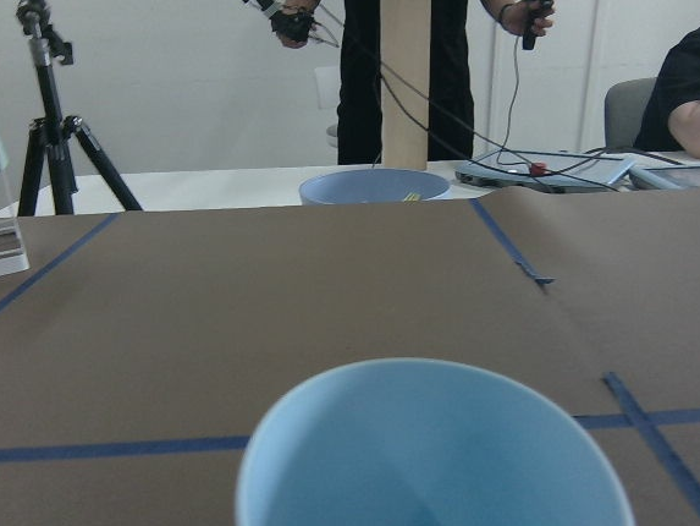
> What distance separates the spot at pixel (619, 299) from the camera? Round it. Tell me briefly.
I'd say 0.45m.
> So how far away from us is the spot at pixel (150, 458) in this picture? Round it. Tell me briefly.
Its depth is about 0.31m.
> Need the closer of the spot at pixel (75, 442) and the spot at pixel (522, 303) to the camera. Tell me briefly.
It looks like the spot at pixel (75, 442) is nearer.
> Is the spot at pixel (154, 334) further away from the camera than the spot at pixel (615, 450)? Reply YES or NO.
YES.
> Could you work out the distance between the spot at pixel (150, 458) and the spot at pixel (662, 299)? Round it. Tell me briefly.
Looks like 0.39m.
